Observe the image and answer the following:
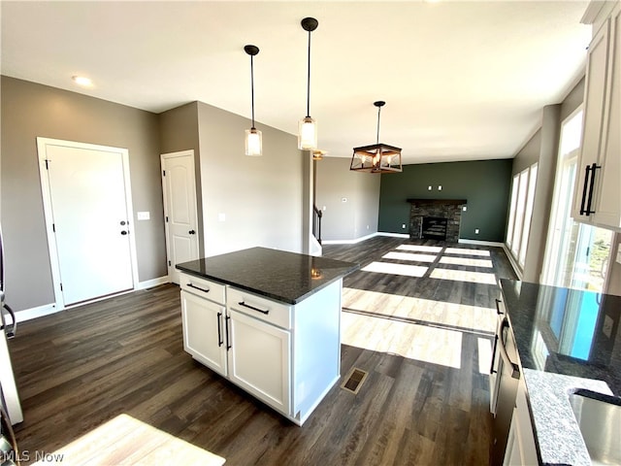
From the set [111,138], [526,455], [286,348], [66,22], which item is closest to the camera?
[526,455]

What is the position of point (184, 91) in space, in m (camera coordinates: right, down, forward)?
(-1.53, -1.72, 3.17)

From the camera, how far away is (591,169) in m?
1.41

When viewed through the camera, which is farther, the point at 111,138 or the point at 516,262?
the point at 516,262

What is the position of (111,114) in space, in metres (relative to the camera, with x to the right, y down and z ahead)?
(-2.70, -1.61, 3.53)

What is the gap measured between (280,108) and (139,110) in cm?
207

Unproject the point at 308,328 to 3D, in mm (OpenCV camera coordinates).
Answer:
(-15, 603, 1644)

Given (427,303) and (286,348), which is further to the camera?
(427,303)

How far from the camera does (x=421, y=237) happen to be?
9219 millimetres

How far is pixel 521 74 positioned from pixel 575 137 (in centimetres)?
133

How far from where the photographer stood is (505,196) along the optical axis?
7773 millimetres

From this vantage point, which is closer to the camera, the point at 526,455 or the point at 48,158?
the point at 526,455

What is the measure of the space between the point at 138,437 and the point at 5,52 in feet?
11.1

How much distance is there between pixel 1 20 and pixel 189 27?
1334 mm

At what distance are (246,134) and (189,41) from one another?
0.85 meters

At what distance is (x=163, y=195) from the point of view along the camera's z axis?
413 cm

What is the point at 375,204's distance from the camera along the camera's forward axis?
381 inches

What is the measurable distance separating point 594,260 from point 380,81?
278cm

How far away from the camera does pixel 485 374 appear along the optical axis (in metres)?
2.18

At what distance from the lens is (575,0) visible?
64.4 inches

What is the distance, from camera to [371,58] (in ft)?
7.73

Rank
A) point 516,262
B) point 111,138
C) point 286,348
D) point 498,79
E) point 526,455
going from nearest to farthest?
point 526,455, point 286,348, point 498,79, point 111,138, point 516,262

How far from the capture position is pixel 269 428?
1.65 meters
